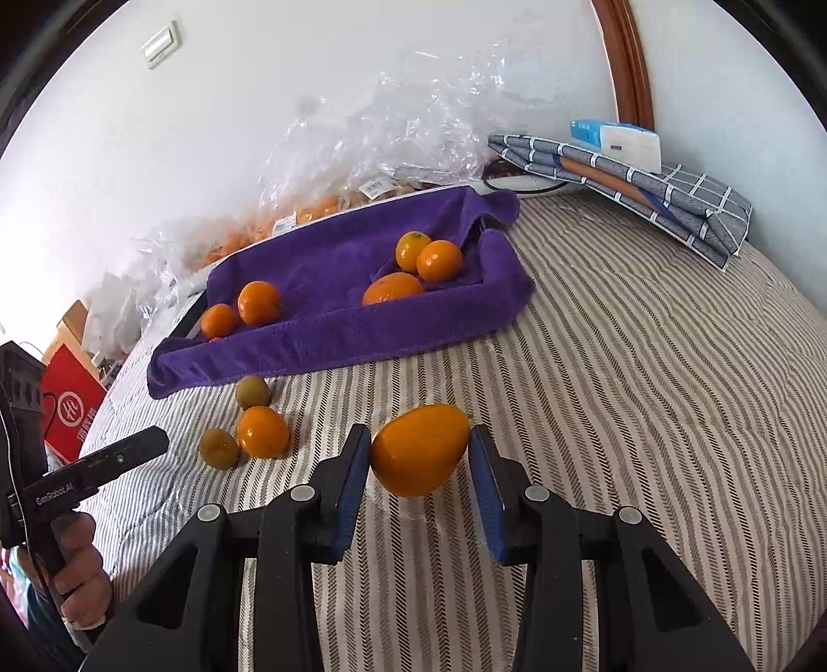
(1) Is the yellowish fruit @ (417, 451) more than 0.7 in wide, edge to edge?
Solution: Yes.
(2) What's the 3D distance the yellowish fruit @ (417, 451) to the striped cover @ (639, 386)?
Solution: 5 in.
